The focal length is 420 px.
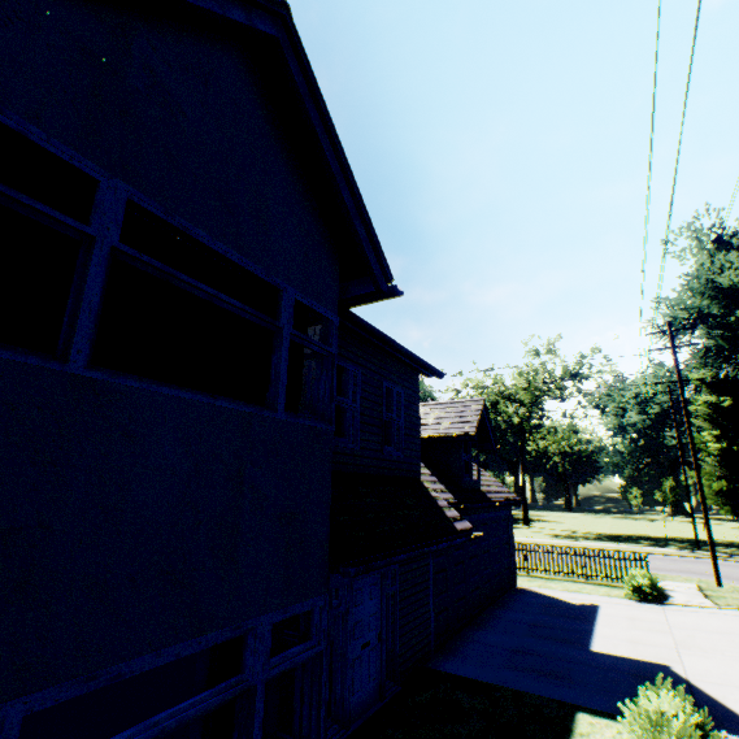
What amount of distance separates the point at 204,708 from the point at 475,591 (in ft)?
38.0

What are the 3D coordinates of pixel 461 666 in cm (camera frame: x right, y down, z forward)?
(203, 660, 923)

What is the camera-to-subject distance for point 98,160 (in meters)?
3.12

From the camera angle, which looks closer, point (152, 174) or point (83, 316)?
point (83, 316)

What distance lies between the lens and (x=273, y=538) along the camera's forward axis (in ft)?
13.8

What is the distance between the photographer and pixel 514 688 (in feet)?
27.2

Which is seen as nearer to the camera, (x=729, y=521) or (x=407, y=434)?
(x=407, y=434)

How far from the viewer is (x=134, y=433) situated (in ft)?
10.2

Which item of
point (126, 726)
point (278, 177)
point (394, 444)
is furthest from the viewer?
point (394, 444)

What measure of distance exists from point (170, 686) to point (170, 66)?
10.0m

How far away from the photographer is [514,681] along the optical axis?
28.3 feet

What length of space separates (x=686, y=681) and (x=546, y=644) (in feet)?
9.46

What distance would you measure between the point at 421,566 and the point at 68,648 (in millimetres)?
8361

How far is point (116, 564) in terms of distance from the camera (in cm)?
287

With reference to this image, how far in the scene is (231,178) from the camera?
4.34 meters

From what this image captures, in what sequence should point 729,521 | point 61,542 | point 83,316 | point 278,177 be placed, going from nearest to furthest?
point 61,542
point 83,316
point 278,177
point 729,521

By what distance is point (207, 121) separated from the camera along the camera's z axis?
414 cm

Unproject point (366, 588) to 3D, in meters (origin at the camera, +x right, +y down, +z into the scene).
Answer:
(-0.06, 4.08, 7.70)

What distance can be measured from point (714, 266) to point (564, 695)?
53098 millimetres

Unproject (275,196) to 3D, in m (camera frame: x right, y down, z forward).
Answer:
(-1.13, -2.06, 4.94)

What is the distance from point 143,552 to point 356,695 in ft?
19.5

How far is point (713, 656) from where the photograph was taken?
10.2 m
